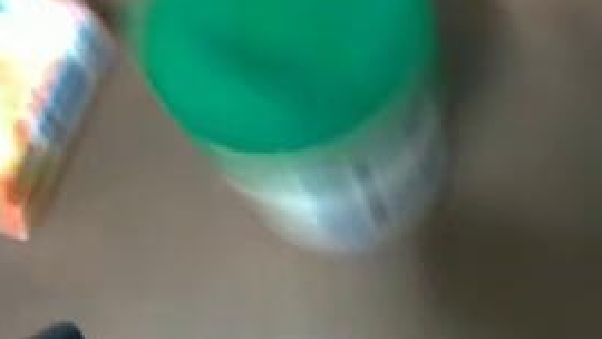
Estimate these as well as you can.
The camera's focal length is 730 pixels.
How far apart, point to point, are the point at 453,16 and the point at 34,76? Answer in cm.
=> ~14 cm
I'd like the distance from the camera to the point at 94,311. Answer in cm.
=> The depth is 24 cm.
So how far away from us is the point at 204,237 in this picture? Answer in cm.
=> Roughly 24 cm from the viewpoint.
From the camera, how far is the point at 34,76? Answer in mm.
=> I'd estimate 242 mm.
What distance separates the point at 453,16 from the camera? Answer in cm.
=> It's roughly 25 cm from the lens.
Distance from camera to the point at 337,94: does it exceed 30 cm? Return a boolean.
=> false
